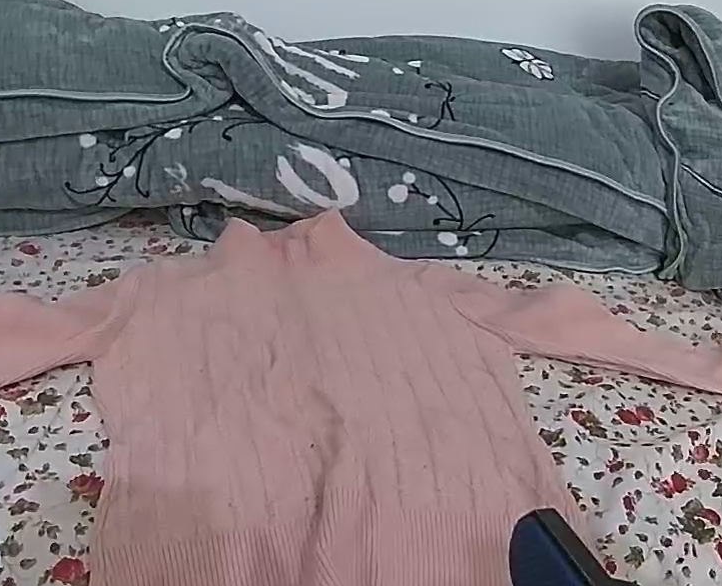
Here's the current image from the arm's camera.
Query: what's the real distance pixel (628, 103) to pixel (702, 456)
(in mm) A rough figure will do.
Result: That's roughly 560 mm.
Query: Need depth of pixel (9, 145) from the camera. (in mm) A rough figure will do.
Result: Close to 605 mm.
Query: How far does the camera sit from pixel (238, 226) in mm? A rough figure will do.
Result: It's roughly 665 mm from the lens.
Query: Tell me the distance from the viewpoint to pixel (605, 313). (in mm) A rough figure will do.
Result: About 620 mm.
